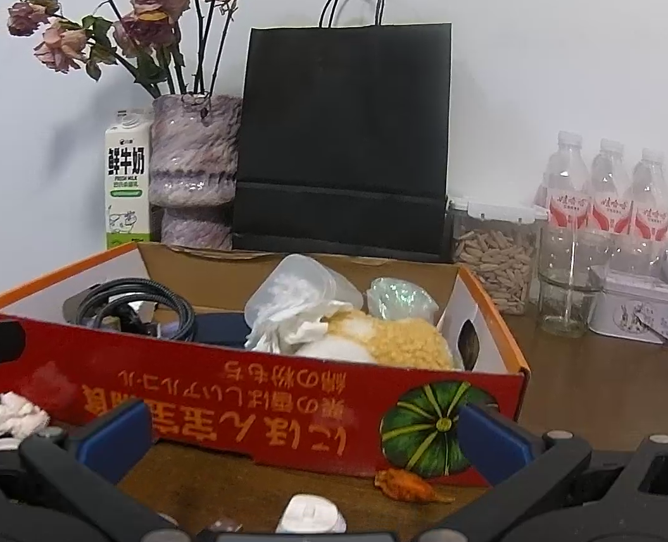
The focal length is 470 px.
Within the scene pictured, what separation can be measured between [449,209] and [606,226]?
21.4 centimetres

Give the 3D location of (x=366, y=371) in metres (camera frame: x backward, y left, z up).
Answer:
(-0.213, -0.015, -0.046)

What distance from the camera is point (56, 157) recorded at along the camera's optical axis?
30.27 inches

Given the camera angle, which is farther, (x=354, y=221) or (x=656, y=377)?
(x=354, y=221)

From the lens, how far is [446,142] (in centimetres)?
48.8

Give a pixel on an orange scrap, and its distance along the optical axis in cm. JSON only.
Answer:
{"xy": [410, 486], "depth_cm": 21.5}

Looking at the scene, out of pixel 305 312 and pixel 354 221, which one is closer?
pixel 305 312

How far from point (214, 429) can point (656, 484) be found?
0.212 metres

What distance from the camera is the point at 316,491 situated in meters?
0.221

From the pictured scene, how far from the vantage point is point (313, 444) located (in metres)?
0.229

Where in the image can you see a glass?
(568, 301)

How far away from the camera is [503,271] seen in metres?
0.514

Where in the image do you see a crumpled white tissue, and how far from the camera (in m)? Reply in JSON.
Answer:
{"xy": [11, 415], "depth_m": 0.222}

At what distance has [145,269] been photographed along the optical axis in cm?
46.1

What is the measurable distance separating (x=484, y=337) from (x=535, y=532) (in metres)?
0.249

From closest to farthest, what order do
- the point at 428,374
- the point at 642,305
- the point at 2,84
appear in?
the point at 428,374 < the point at 642,305 < the point at 2,84

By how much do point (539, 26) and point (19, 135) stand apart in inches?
37.50

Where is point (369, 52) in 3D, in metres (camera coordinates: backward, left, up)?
(-0.501, -0.043, 0.252)

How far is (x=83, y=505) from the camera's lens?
0.190ft

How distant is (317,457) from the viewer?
9.11 inches
